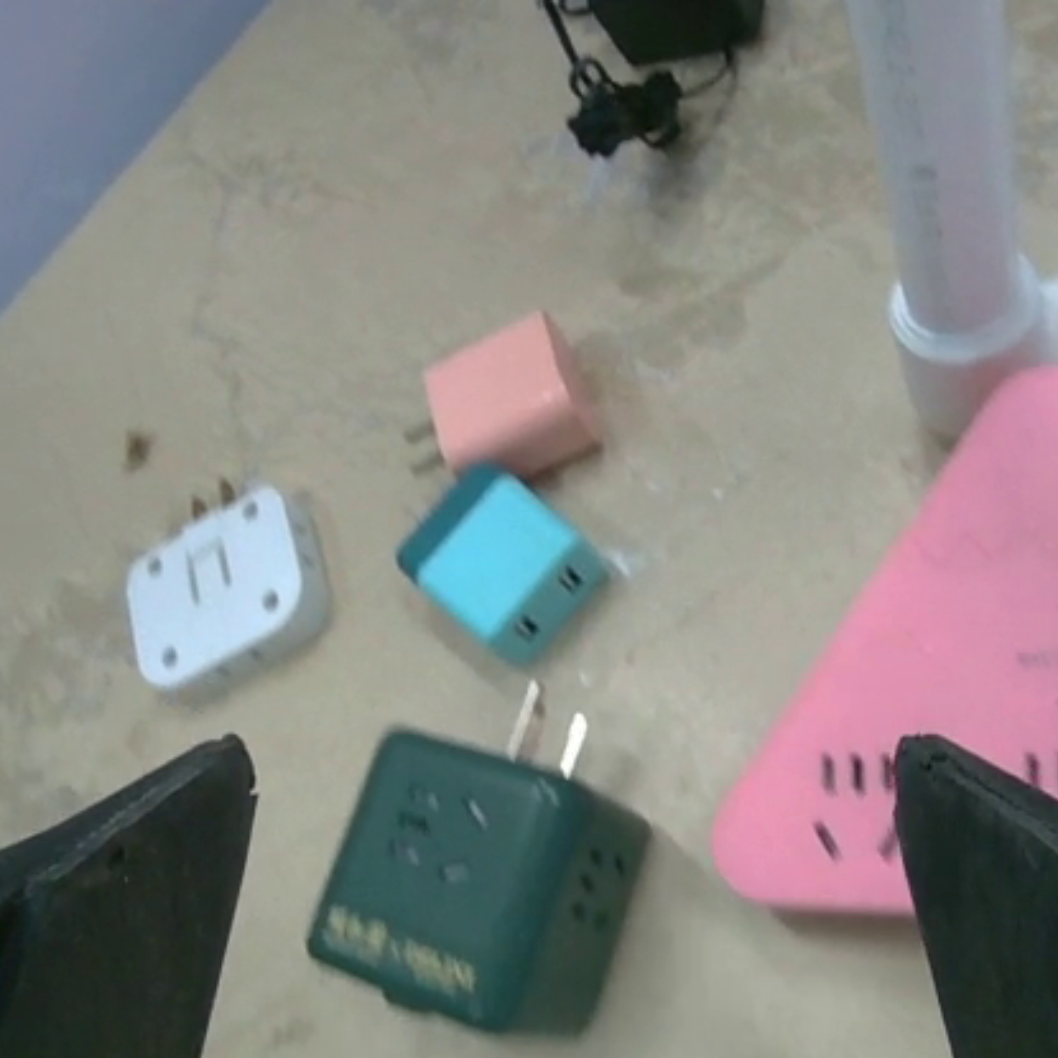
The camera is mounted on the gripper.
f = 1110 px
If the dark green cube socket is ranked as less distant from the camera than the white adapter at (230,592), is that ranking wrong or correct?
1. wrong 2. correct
2
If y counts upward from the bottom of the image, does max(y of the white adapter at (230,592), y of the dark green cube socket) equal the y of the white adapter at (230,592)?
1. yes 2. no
1
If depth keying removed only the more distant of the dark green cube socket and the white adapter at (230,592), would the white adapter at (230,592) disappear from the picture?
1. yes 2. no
1
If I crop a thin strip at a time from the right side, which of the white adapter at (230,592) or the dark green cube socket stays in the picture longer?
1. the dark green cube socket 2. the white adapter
2
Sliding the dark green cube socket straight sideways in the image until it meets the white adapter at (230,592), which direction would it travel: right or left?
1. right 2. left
2
